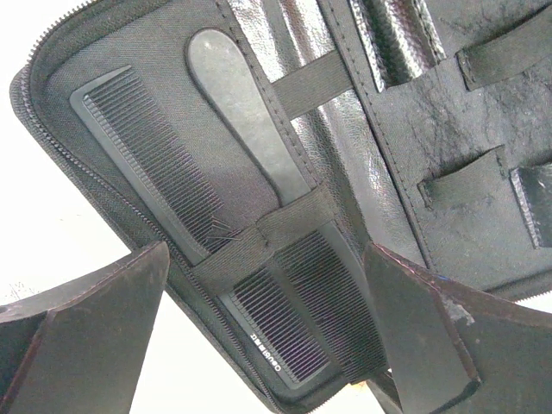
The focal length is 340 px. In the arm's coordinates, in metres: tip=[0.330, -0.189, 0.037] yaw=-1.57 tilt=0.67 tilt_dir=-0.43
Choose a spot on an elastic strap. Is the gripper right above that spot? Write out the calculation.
Elastic strap: pixel (268, 237)
Going straight down, the gripper lands at: (259, 242)
Gap right in the image ~ 0.005 m
Gap up in the image ~ 0.002 m
Image right, in the arm's axes = (cos(yaw), sin(yaw)) = (cos(-1.57), sin(-1.57)) = (0.001, -1.000)
Image up, in the arm's axes = (-sin(yaw), cos(yaw)) = (1.000, 0.001)
Move = gap right * image right + gap up * image up = 0.005 * (0.001, -1.000) + 0.002 * (1.000, 0.001) = (0.002, -0.005) m
New position = tip + move = (0.330, -0.189) + (0.002, -0.005) = (0.332, -0.194) m
Length of the move = sqrt(0.002**2 + (-0.005)**2) = 0.005 m
Lined up (within 0.02 m)? 0.005 < 0.02, so yes
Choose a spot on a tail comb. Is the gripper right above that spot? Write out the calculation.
Tail comb: pixel (246, 121)
Going straight down, the gripper lands at: (259, 242)
Gap right in the image ~ -0.005 m
Gap up in the image ~ 0.055 m
Image right, in the arm's axes = (cos(yaw), sin(yaw)) = (cos(-1.57), sin(-1.57)) = (0.001, -1.000)
Image up, in the arm's axes = (-sin(yaw), cos(yaw)) = (1.000, 0.001)
Move = gap right * image right + gap up * image up = -0.005 * (0.001, -1.000) + 0.055 * (1.000, 0.001) = (0.055, 0.005) m
New position = tip + move = (0.330, -0.189) + (0.055, 0.005) = (0.385, -0.184) m
Length of the move = sqrt(0.055**2 + 0.005**2) = 0.055 m
Lined up (within 0.02 m)? 0.055 >= 0.02, so no
